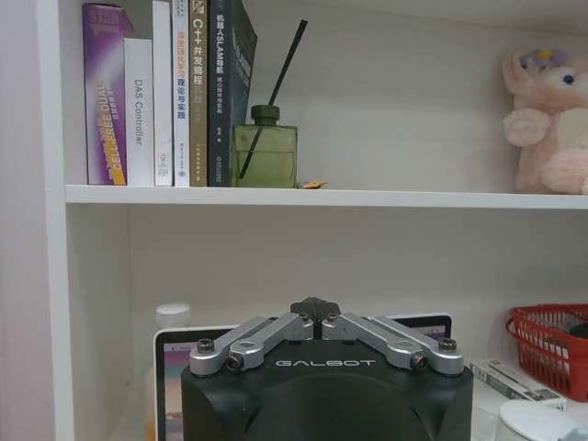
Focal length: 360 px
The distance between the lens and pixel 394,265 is 691 millimeters.
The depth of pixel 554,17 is 650 millimeters.
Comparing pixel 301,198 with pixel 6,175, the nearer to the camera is pixel 301,198.
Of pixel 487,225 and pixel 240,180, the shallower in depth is pixel 240,180.
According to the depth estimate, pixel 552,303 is 771 millimeters from the camera.
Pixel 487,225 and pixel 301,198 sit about 498 millimeters from each other.
